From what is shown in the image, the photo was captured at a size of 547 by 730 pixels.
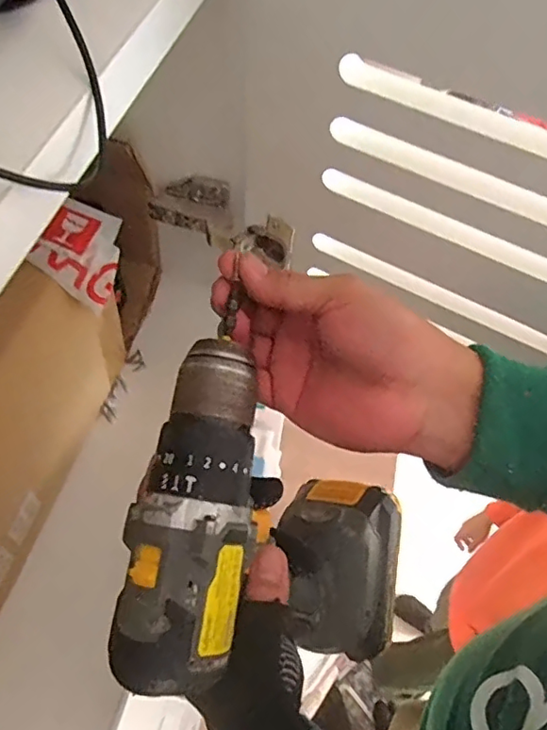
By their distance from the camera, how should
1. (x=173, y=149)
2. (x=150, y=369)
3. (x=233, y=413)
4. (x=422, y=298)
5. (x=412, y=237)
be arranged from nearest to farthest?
(x=233, y=413)
(x=412, y=237)
(x=422, y=298)
(x=173, y=149)
(x=150, y=369)

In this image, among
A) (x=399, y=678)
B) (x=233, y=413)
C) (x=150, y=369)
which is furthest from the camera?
(x=399, y=678)

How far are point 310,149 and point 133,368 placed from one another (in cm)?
23.7

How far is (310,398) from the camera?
0.31m

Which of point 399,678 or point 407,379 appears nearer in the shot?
point 407,379

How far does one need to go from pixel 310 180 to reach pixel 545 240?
0.14 metres

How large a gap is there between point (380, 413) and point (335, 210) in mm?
149

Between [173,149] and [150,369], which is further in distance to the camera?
[150,369]

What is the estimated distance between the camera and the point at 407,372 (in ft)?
0.92

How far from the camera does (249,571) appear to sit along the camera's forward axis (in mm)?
274

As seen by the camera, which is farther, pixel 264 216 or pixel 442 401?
pixel 264 216

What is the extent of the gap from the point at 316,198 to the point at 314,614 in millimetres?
263

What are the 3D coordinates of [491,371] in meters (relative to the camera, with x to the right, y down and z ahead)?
(0.110, 0.003, 0.281)

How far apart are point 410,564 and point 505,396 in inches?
72.83

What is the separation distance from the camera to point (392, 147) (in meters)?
0.31

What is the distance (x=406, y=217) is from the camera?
33.8 centimetres

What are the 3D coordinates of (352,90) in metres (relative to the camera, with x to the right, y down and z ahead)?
(0.042, -0.145, 0.294)

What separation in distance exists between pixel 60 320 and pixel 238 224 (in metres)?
0.16

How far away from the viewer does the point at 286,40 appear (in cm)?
29.2

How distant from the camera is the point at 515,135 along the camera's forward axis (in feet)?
0.89

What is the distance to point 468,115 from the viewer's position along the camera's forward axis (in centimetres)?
27.5

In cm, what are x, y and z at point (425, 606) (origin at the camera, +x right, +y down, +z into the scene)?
(52.5, 83.4, 192.0)

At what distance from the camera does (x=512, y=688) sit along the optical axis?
0.32 meters
